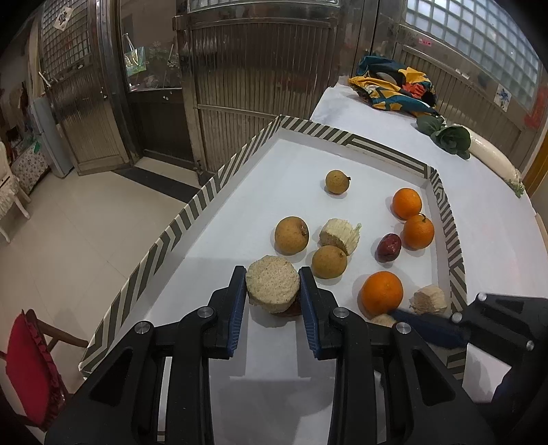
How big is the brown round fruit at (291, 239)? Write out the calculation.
Real size ≈ 2.8 cm
Opposite edges: (291, 216), (291, 254)
Apparent size = 254 - 216 = 38 px
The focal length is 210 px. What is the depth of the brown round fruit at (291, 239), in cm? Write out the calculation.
Depth = focal length · real size / apparent size = 210 · 2.8 / 38 = 15.5 cm
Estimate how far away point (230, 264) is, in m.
0.155
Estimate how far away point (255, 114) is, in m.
0.845
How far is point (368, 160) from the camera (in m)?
0.246
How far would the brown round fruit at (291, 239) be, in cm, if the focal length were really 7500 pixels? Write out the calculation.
Depth = focal length · real size / apparent size = 7500 · 2.8 / 38 = 552.6 cm
